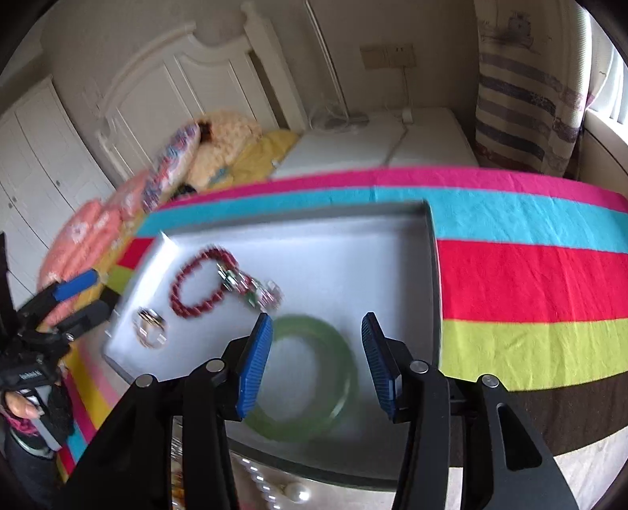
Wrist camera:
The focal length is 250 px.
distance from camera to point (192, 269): 24.1 cm
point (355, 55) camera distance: 60.6 cm
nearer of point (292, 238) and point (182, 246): point (292, 238)
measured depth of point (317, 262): 19.1 cm
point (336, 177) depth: 26.5 cm
